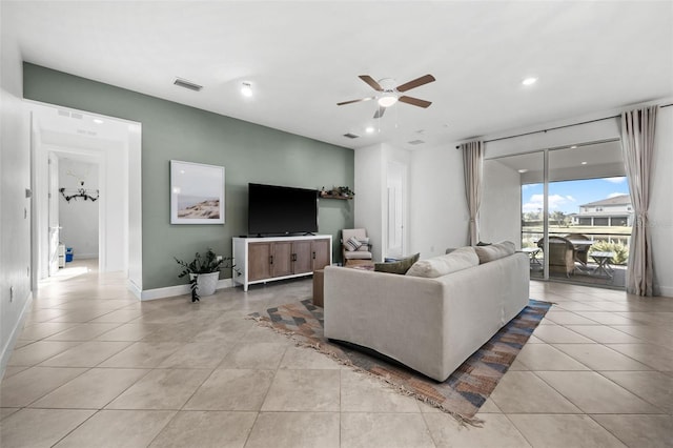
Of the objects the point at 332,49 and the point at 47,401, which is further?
the point at 332,49

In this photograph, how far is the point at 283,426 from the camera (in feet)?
4.87

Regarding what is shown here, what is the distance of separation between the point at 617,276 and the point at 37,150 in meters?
10.4

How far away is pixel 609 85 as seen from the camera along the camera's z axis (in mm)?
3670

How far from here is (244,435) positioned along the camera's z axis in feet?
4.64

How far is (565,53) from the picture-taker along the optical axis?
9.66 ft

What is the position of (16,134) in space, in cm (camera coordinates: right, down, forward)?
(-314, -88, 274)

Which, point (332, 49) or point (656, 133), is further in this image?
point (656, 133)

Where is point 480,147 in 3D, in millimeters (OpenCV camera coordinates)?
(3002, -1595, 5859)

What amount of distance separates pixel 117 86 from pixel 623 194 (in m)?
7.72

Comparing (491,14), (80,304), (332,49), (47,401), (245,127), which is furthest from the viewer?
(245,127)

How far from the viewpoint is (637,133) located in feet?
13.9

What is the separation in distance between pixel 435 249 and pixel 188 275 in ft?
17.0

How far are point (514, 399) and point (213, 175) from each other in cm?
460

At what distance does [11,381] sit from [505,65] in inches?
204

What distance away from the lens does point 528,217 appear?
17.8 ft

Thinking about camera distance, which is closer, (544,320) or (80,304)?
(544,320)

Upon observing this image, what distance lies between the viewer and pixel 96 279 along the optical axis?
17.4ft

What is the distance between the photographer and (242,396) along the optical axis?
1739 millimetres

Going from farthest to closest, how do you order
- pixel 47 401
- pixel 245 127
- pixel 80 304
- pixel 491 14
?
1. pixel 245 127
2. pixel 80 304
3. pixel 491 14
4. pixel 47 401

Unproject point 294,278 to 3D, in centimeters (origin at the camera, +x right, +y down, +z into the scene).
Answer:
(-81, 105, 544)

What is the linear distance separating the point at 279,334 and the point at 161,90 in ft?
11.8

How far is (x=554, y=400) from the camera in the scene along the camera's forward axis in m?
1.70
